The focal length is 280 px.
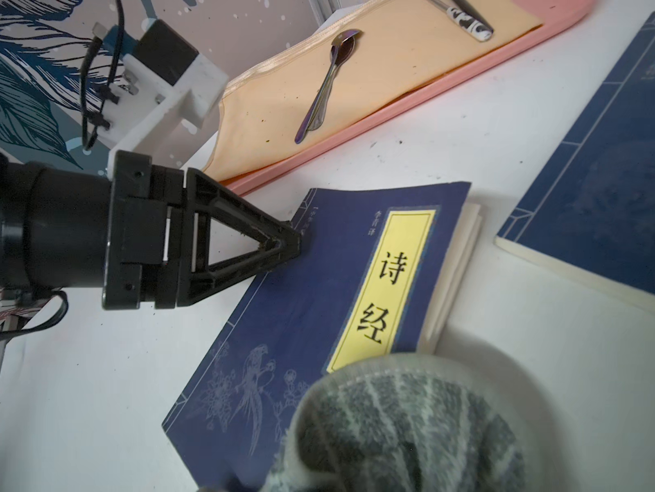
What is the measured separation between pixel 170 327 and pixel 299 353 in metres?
0.138

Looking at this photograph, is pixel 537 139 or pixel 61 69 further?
pixel 61 69

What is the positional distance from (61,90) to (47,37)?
6.4 cm

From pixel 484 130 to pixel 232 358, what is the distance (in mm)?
215

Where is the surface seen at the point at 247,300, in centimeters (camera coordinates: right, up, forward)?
(-5.9, -3.8, 19.7)

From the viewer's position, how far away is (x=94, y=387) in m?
0.234

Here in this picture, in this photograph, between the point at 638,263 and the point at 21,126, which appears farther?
the point at 21,126

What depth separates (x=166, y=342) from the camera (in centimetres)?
21.6

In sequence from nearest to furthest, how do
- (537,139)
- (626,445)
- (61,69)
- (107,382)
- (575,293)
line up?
(626,445)
(575,293)
(537,139)
(107,382)
(61,69)

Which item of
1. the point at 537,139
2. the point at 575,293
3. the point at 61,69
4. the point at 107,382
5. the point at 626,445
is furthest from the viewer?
the point at 61,69

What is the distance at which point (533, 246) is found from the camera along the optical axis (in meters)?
0.127

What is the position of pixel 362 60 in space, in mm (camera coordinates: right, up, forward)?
(32, 158, 265)

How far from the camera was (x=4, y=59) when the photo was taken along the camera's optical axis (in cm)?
38.5

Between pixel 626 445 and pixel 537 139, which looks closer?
pixel 626 445

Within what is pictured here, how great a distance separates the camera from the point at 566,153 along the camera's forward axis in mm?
148

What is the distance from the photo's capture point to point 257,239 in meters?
0.170

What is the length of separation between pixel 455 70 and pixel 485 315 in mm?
191

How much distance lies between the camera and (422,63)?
246 mm

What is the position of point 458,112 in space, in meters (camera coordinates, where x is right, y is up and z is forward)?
(0.094, 0.089, 0.209)

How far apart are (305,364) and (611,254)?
0.136 metres

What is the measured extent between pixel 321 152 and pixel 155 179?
168 mm

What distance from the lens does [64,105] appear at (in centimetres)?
44.1

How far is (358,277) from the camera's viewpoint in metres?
0.156
